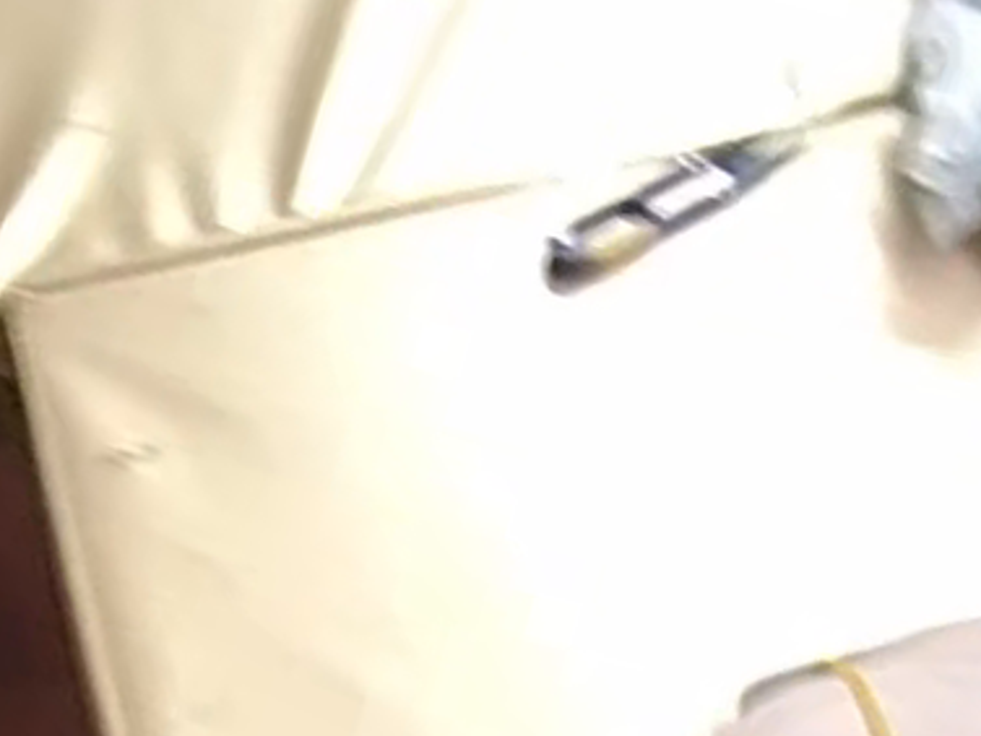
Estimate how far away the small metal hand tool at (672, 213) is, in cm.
57.6
